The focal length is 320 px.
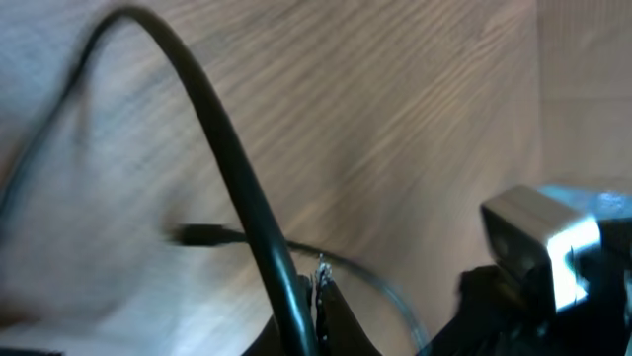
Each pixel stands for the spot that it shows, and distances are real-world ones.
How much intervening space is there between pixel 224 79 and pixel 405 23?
0.186 meters

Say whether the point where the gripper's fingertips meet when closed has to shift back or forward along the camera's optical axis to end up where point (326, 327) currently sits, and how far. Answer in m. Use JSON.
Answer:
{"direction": "back", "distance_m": 0.032}

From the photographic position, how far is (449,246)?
0.395 m

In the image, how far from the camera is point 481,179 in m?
0.447

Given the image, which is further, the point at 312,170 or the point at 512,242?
the point at 312,170

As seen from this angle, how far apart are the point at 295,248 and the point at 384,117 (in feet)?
0.438

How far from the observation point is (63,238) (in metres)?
0.129

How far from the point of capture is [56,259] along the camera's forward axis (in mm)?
128

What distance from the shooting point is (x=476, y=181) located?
433 mm

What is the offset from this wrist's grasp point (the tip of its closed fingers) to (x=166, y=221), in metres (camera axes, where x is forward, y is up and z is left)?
(0.061, 0.013, 0.073)

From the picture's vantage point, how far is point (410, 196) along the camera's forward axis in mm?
316

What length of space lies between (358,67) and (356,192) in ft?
0.314

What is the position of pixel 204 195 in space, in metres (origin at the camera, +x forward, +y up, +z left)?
(0.168, -0.009, 0.059)

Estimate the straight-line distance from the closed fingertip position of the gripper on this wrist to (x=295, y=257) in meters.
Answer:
0.125

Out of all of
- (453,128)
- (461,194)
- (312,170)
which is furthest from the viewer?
(461,194)

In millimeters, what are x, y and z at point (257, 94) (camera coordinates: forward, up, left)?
(184, 48, 34)

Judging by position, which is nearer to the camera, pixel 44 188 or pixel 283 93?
pixel 44 188

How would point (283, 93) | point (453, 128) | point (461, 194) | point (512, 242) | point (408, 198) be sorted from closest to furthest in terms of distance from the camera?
point (512, 242) < point (283, 93) < point (408, 198) < point (453, 128) < point (461, 194)

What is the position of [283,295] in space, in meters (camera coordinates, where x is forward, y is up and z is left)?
(0.059, -0.021, 0.006)

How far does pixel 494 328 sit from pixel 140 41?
21.3 centimetres

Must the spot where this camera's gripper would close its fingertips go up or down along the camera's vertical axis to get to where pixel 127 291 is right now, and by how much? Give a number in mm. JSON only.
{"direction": "down", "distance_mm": 19}

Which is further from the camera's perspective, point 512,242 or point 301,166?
point 301,166

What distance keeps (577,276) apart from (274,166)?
156mm

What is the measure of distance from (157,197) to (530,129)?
0.662 metres

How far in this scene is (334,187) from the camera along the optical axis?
237 mm

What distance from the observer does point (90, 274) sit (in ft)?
0.446

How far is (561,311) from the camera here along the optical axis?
0.483ft
